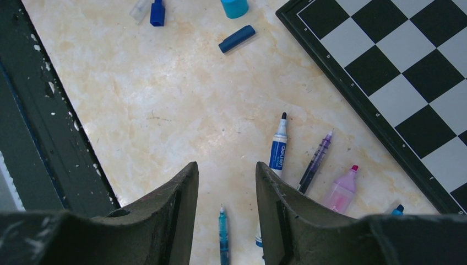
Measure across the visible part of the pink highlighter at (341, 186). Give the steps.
True size ≈ 2.1 cm
Opposite edges: (334, 182), (354, 193)
Size in pixels = sqrt((354 - 334)^2 + (193 - 182)^2) = 23 px
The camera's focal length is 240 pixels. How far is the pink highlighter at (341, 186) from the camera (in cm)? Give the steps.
Depth = focal length * true size / size in pixels = 240 * 2.1 / 23 = 21.9 cm
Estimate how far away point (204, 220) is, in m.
0.27
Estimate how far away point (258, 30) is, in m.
0.26
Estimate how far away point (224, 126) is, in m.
0.27
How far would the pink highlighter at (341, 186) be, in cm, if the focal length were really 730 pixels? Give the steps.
Depth = focal length * true size / size in pixels = 730 * 2.1 / 23 = 66.7 cm
